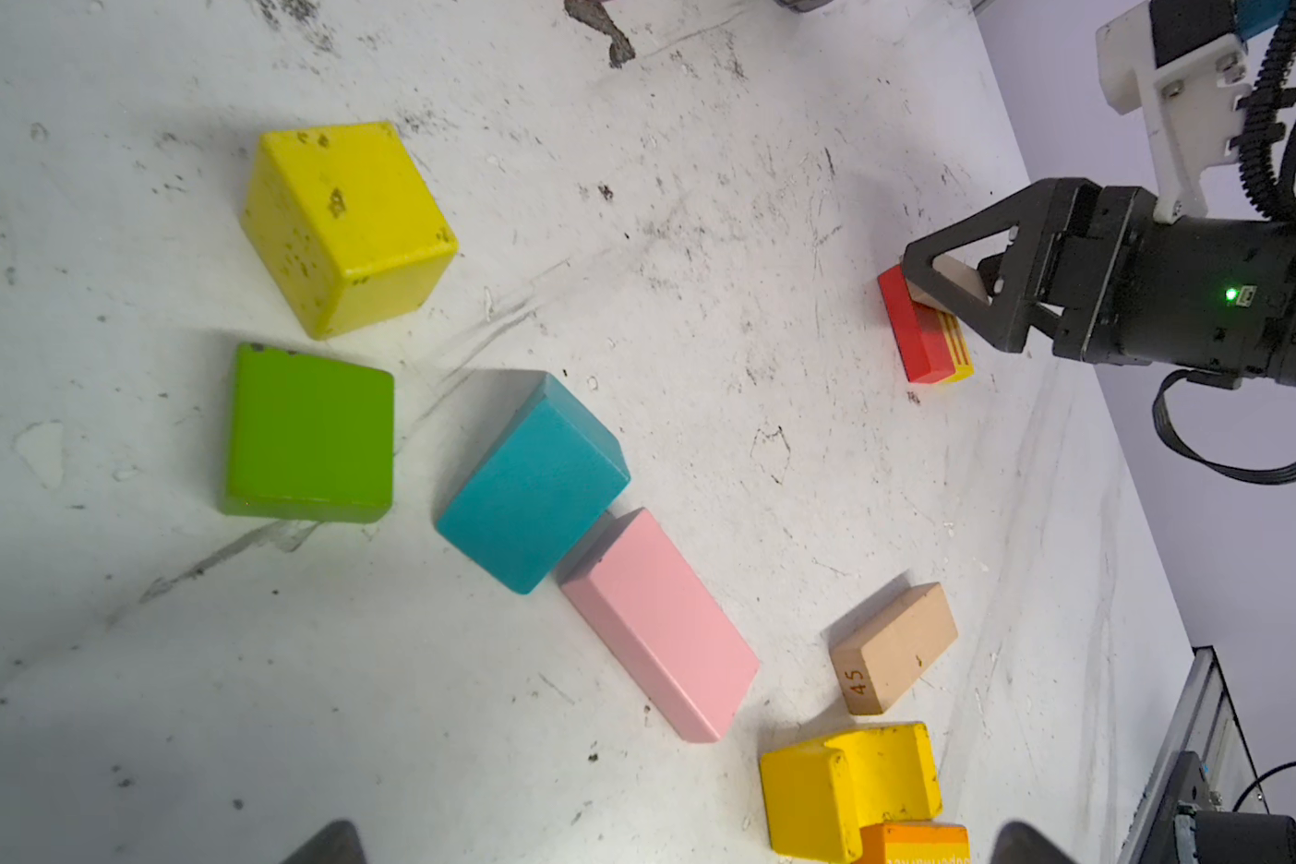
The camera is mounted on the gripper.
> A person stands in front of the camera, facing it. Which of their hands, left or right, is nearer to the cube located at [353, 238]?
Right
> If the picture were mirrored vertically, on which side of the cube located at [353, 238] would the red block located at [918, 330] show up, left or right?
Right
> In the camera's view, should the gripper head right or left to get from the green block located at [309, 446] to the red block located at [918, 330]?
Right
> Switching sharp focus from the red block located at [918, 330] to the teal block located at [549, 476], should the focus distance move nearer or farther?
Nearer
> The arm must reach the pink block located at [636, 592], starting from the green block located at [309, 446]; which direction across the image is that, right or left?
Right
